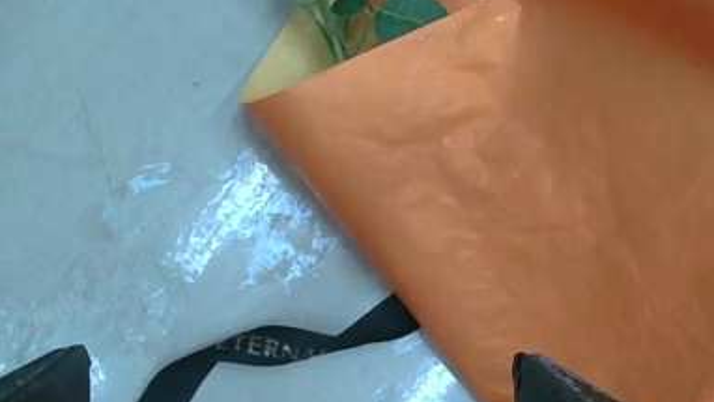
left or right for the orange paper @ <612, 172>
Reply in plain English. Pretty sure it's right.
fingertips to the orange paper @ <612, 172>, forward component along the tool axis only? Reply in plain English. I'd say 180 millimeters.
